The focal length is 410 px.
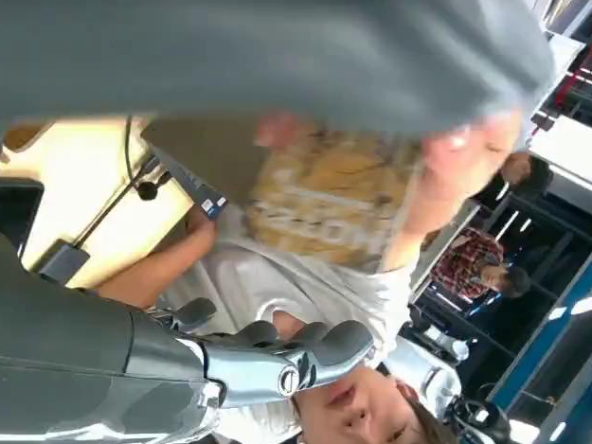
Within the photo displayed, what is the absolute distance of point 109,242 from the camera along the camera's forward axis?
535 mm

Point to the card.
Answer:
[333,193]

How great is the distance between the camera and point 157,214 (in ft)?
1.923

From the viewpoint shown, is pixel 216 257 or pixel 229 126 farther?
pixel 216 257

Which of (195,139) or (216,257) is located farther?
(216,257)

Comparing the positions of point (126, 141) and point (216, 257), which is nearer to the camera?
point (126, 141)

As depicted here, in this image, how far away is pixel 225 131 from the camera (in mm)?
416

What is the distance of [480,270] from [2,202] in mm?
2683

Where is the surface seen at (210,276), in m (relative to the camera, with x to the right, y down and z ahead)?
(-0.142, 0.091, 0.670)

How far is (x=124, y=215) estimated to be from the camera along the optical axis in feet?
1.724

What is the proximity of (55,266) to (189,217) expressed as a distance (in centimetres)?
24.0

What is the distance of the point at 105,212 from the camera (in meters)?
0.493

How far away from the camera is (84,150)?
41.7cm

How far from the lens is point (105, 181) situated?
46.6 centimetres

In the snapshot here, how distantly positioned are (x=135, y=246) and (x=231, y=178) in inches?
11.03

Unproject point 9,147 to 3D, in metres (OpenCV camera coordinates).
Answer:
(-0.165, -0.043, 0.221)

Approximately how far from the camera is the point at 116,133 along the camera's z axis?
436mm

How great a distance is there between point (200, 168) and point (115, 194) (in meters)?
0.158
